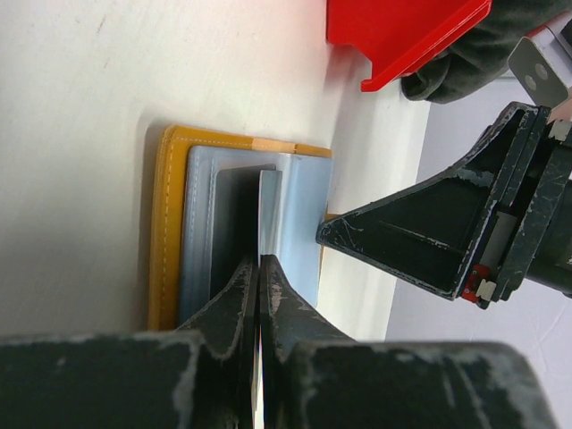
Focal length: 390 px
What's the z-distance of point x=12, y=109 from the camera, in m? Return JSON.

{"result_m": 0.069}

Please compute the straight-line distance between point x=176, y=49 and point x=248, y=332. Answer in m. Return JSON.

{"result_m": 0.080}

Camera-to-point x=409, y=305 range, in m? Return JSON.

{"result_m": 0.754}

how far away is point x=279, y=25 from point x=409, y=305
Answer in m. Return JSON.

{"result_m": 0.687}

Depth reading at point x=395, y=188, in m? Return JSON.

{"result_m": 0.536}

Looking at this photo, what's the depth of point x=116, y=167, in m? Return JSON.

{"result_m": 0.093}

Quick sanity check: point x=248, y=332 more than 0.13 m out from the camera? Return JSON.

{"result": false}

